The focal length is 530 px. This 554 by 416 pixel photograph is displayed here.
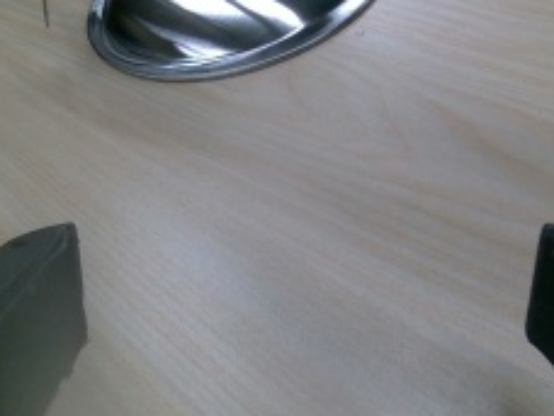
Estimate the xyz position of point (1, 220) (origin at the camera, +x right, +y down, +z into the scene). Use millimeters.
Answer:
(-101, 4, 189)

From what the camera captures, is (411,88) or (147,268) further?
(411,88)

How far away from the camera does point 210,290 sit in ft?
0.500

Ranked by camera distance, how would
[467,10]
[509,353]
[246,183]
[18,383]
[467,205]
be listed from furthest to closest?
[467,10] → [246,183] → [467,205] → [509,353] → [18,383]

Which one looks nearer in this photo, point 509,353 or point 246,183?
point 509,353

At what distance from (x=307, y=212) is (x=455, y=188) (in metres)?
0.044

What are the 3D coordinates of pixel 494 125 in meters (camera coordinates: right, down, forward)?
(0.068, -0.026, 0.167)

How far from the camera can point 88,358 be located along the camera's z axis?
0.147 meters

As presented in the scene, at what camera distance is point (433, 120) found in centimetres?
17.3

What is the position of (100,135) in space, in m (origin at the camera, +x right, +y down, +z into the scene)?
(-0.069, -0.029, 0.206)

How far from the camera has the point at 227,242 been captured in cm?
16.2

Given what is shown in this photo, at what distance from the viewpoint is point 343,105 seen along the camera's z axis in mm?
186

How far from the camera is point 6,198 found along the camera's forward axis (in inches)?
7.70

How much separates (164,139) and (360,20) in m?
0.092

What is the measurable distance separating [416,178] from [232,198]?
0.190 ft

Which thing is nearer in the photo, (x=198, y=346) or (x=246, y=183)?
(x=198, y=346)

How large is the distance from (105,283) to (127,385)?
0.035 metres

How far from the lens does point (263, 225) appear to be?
16.2cm

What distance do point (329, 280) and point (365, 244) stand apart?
0.60 inches

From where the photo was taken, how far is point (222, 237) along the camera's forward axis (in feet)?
0.535

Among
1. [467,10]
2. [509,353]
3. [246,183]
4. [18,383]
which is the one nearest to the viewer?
[18,383]

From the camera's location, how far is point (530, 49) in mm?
183

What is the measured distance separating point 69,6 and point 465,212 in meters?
0.233
